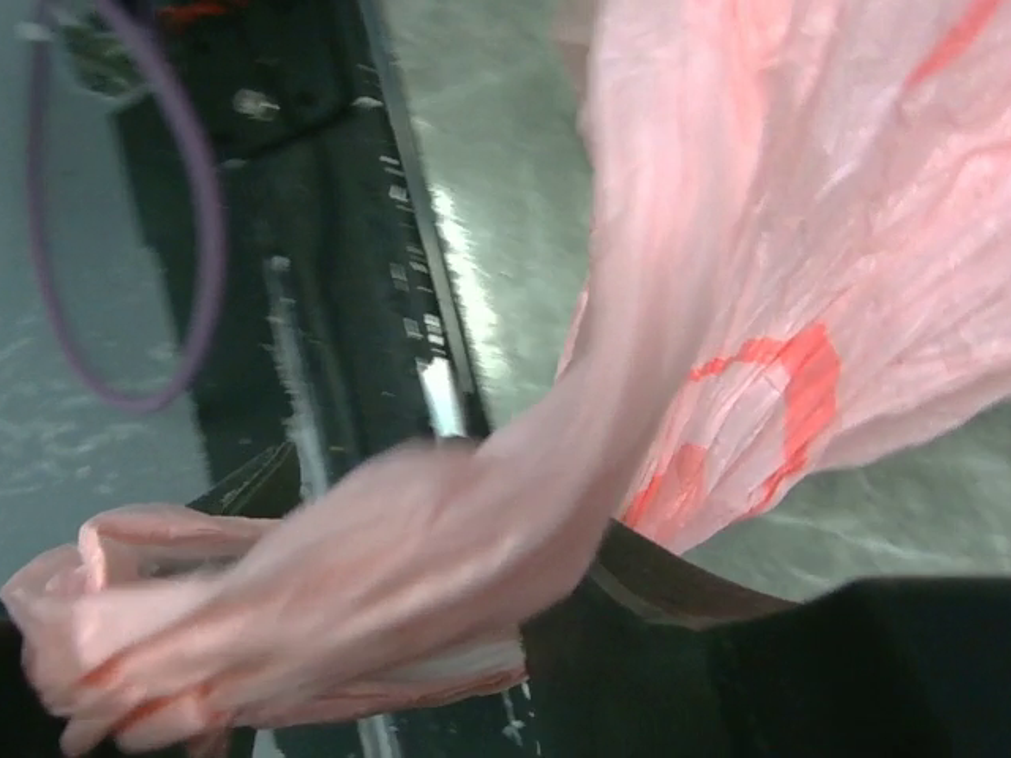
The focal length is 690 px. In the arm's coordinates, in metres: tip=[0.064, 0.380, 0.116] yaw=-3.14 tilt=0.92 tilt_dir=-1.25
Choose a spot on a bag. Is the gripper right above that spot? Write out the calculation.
Bag: pixel (849, 237)
Spot straight below the gripper: (522, 423)
Error right in the picture: about 0.099 m
Error up in the picture: about 0.057 m
Picture right, in the arm's axes = (cos(yaw), sin(yaw)) = (cos(-3.14), sin(-3.14)) = (-1.000, -0.002)
Picture up, in the arm's axes = (-sin(yaw), cos(yaw)) = (0.002, -1.000)
Move = error right * picture right + error up * picture up = 0.099 * (-1.000, -0.002) + 0.057 * (0.002, -1.000) = (-0.099, -0.057) m
Goal = tip + move = (0.064, 0.380) + (-0.099, -0.057) = (-0.035, 0.323) m
Distance to move = sqrt((-0.099)^2 + (-0.057)^2) = 0.114 m
Lined up (within 0.02 m)? 0.114 >= 0.02, so no
